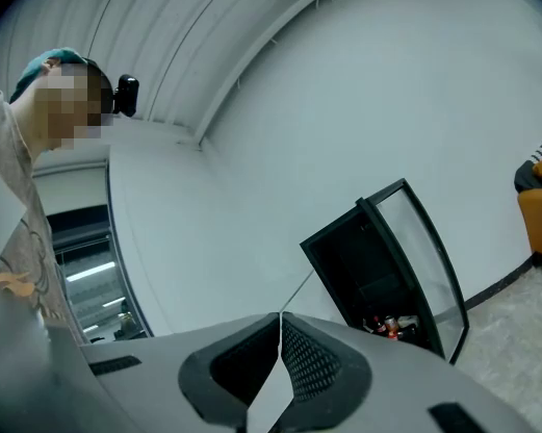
How far away from the viewer does pixel (196, 269) sit, in cm? Reply in plain English.
Looks like 97.4 cm.
How much distance separates the camera from pixel (170, 180), in cm? Reply in plain English.
It's about 124.6 cm away.
Report the depth value at pixel (344, 230). [cm] Reply in plain English.
Close to 69.6 cm.
How far into the scene is pixel (212, 170), counting from the camera, in cm? Reply in plain English.
Roughly 167.6 cm.
